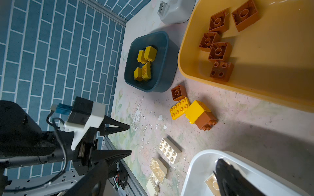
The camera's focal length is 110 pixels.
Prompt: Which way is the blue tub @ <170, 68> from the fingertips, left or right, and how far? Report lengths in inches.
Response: 1.4 inches to the right

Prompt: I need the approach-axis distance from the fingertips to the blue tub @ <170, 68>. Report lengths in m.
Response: 0.257 meters

